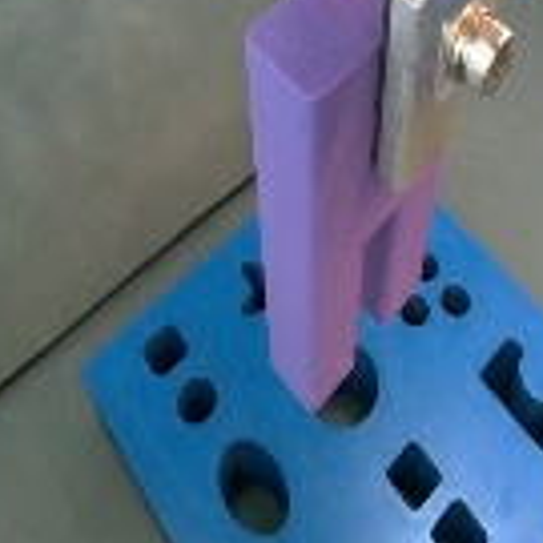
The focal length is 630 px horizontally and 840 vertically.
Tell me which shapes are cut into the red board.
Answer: The board is actually blue, and its cutouts include round, oval and square-like holes.
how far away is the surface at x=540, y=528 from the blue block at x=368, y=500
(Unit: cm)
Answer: 9.0 centimetres.
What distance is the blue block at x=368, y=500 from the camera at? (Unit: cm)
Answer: 33.4 centimetres.
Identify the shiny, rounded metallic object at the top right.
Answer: It looks like a metal screw or bolt attached to a flat metal part.
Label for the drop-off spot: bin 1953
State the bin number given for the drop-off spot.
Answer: The drop-off spot is bin 1953.
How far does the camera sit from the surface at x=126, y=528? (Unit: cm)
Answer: 38.9 centimetres.
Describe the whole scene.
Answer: A purple, forked piece is positioned over a blue board with holes of various shapes. A metal part with a shiny screw or bolt is beside the purple piece near the top. The board rests on a dull grey surface with a dark line running across it.
